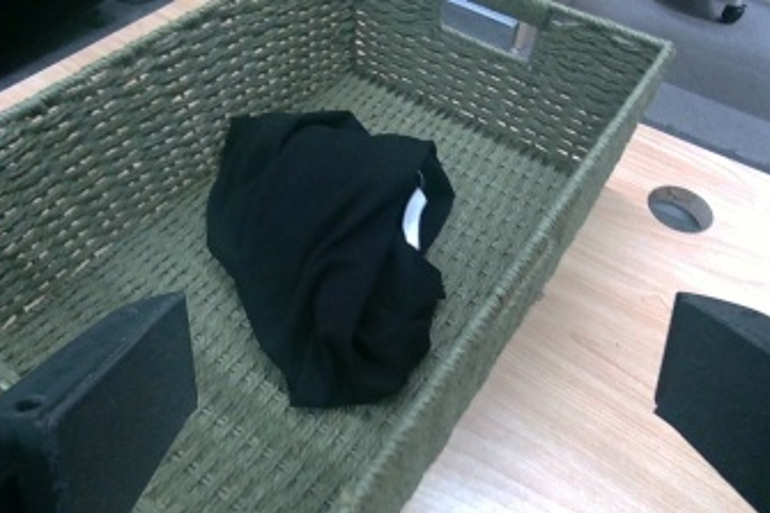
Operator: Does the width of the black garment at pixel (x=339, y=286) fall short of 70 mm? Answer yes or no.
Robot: No
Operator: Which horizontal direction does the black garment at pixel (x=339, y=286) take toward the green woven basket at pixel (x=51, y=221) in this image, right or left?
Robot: Left
